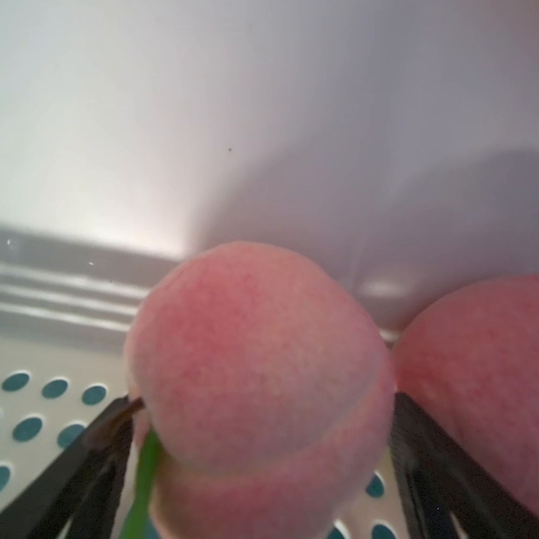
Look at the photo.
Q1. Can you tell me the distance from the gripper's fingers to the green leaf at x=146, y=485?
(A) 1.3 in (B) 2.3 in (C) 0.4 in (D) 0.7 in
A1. A

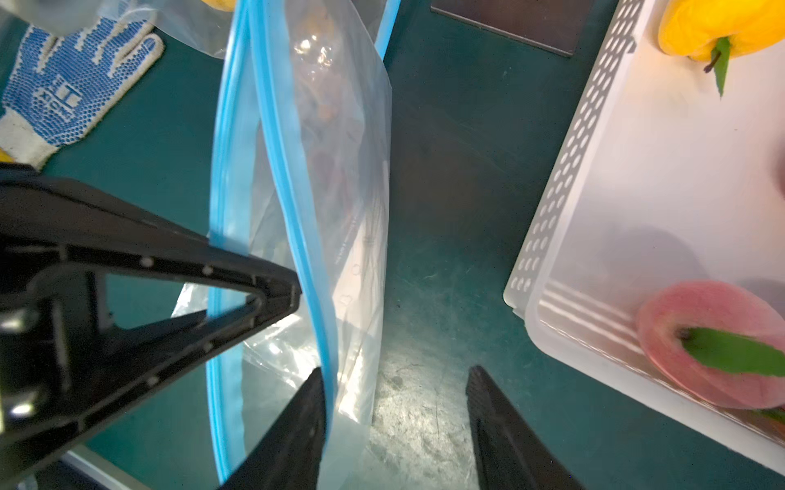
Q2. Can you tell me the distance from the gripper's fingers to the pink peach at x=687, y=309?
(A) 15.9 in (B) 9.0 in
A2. B

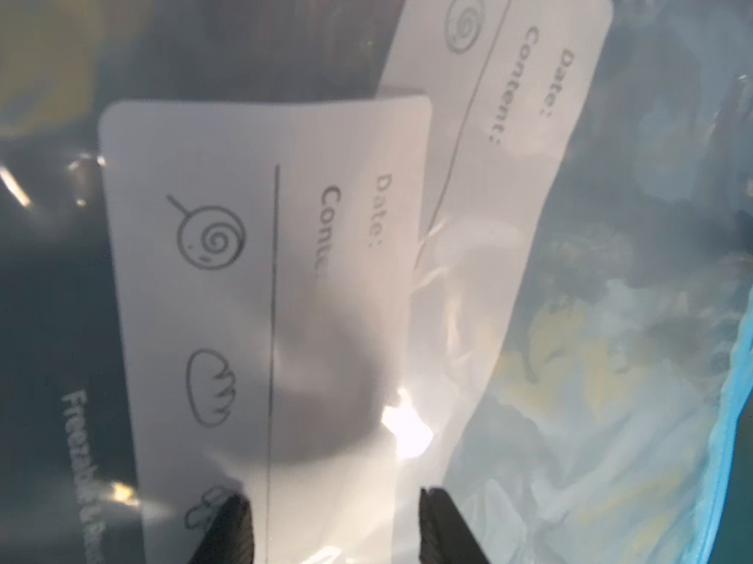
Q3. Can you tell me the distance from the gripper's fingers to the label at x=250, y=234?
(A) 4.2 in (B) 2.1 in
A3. B

